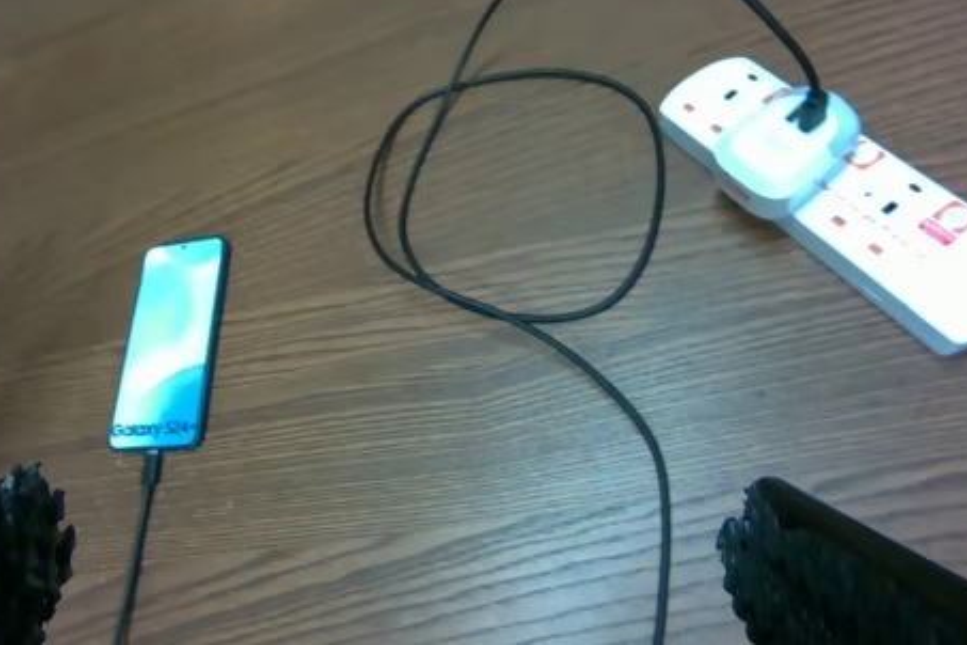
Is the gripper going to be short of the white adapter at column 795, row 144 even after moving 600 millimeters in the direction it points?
no
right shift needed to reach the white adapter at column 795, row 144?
yes
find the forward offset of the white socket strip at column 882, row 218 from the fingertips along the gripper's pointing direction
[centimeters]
26.1
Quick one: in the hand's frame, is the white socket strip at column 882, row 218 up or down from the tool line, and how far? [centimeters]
down: 5.7
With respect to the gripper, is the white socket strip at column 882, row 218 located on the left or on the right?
right
